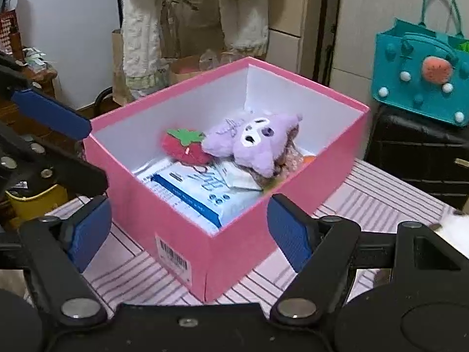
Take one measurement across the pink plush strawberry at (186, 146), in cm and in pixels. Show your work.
True span ≈ 4.3 cm
Edge pixels: (184, 163), (189, 130)
Apparent span = √((189 - 184)² + (163 - 130)²) = 33 px
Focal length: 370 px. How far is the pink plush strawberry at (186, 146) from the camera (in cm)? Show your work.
Depth = focal length · true span / apparent span = 370 · 4.3 / 33 = 48.2 cm
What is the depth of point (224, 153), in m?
0.432
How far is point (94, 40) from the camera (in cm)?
160.7
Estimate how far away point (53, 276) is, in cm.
6.6
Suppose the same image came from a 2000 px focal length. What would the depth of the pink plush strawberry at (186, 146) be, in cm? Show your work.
Depth = focal length · true span / apparent span = 2000 · 4.3 / 33 = 260.6 cm
